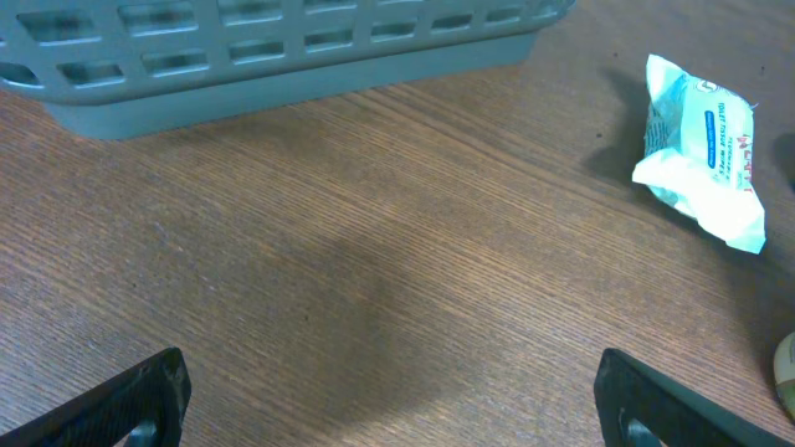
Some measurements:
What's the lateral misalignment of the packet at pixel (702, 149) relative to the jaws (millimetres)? right: 171 millimetres
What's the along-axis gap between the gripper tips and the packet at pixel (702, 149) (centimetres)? 14.9 centimetres
